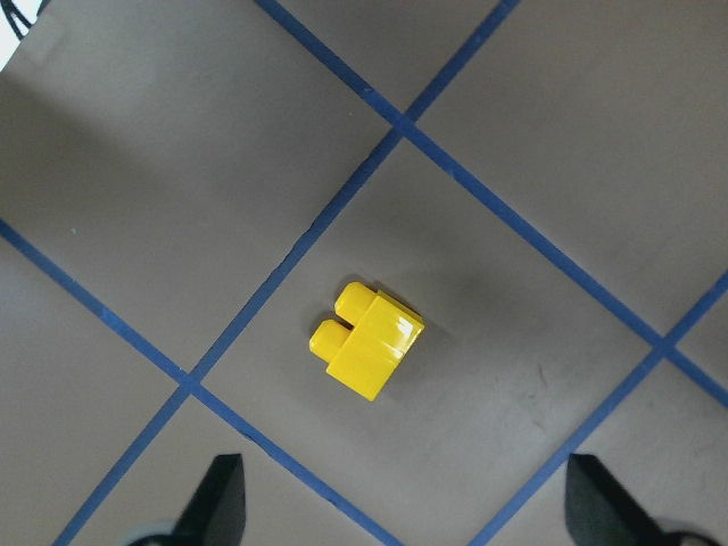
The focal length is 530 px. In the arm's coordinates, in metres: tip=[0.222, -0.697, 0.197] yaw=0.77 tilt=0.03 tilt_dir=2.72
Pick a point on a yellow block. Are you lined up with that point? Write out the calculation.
Yellow block: at (362, 355)
Where the gripper would land: (391, 339)
Offset right in the picture ≈ -0.018 m
Offset up in the picture ≈ -0.010 m
Picture right, in the arm's axes = (cos(yaw), sin(yaw)) = (cos(0.77), sin(0.77)) = (0.718, 0.696)
Picture up, in the arm's axes = (-sin(yaw), cos(yaw)) = (-0.696, 0.718)
Move = offset right × picture right + offset up × picture up = -0.018 × (0.718, 0.696) + (-0.010) × (-0.696, 0.718) = (-0.006, -0.020) m
Goal = tip + move = (0.222, -0.697) + (-0.006, -0.020) = (0.216, -0.717) m
Length of the move = √((-0.006)² + (-0.020)²) = 0.021 m
Lined up (within 0.02 m)? 0.021 ≥ 0.02, so no
